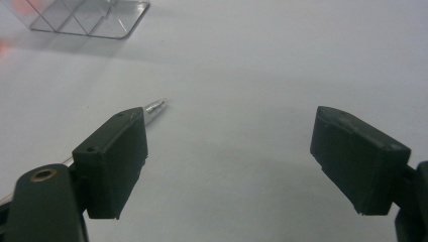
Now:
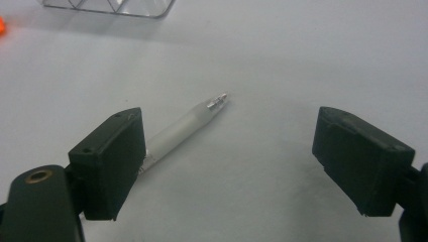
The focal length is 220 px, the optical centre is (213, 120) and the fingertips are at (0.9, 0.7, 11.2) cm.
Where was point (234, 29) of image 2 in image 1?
[182, 47]
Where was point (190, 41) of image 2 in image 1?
[145, 58]
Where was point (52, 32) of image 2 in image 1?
[35, 51]
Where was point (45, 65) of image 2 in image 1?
[27, 78]
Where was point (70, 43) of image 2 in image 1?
[48, 61]
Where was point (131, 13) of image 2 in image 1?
[101, 35]
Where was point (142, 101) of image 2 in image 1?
[100, 107]
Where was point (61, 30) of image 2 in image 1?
[42, 50]
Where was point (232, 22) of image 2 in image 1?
[182, 41]
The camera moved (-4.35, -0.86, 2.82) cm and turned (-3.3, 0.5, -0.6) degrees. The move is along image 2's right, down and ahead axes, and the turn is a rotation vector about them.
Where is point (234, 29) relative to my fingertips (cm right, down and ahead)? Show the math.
In image 1: (182, 47)
Lens distortion: small
Without the rotation = (182, 47) rotated by (3.3, -0.5, 0.6) degrees = (180, 32)
Disparity in x = 180 - 234 = -54 px
Pixels from centre = 180 - 213 = -33 px
Depth = (focal length · move right - pixels from centre · move ahead) / disparity = (220 · (-4.35) - (-33) · 2.82) / (-54) = (-957 - (-93.06)) / (-54) = -863.94 / (-54) = 16.0 cm
Right of the camera = (x - centre x) · depth / focal length = (234 - 213) · 16.0 / 220 = 1.5 cm
Down from the camera = (y - centre y) · depth / focal length = (29 - 120) · 16.0 / 220 = -6.6 cm
Offset = (right, down, depth) - fingertips = (1.5, -6.6, 16.0) - (0.9, 0.7, 11.2) = (0.6, -7.3, 4.8) cm
Between the fingers? no
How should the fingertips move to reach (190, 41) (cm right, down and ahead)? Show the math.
In image 1: (145, 58)
Lens distortion: small
Without the rotation = (145, 58) rotated by (3.3, -0.5, 0.6) degrees = (142, 43)
Disparity in x = 142 - 190 = -48 px
Pixels from centre = 142 - 213 = -71 px
Depth = (focal length · move right - pixels from centre · move ahead) / disparity = (220 · (-4.35) - (-71) · 2.82) / (-48) = (-957 - (-200.22)) / (-48) = -756.78 / (-48) = 15.8 cm
Right of the camera = (x - centre x) · depth / focal length = (190 - 213) · 15.8 / 220 = -1.7 cm
Down from the camera = (y - centre y) · depth / focal length = (41 - 120) · 15.8 / 220 = -5.7 cm
Offset = (right, down, depth) - fingertips = (-1.7, -5.7, 15.8) - (0.9, 0.7, 11.2) = (-2.6, -6.4, 4.6) cm
Between the fingers? no
